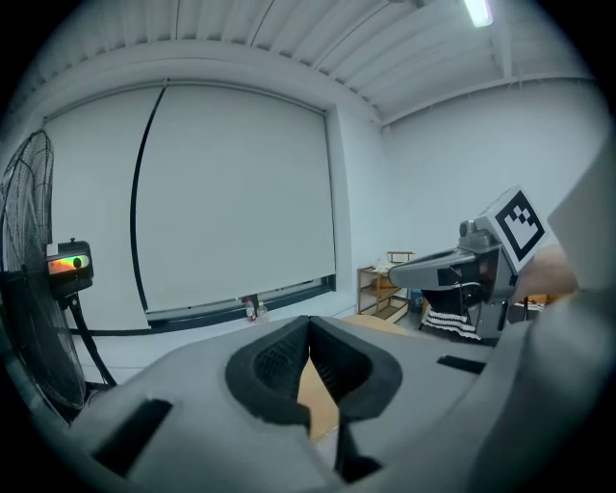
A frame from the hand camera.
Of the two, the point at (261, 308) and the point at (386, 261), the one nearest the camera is the point at (261, 308).
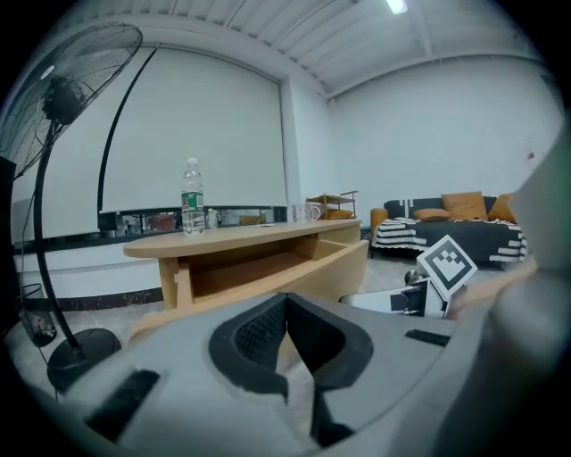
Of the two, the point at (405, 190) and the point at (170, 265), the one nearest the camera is the point at (170, 265).
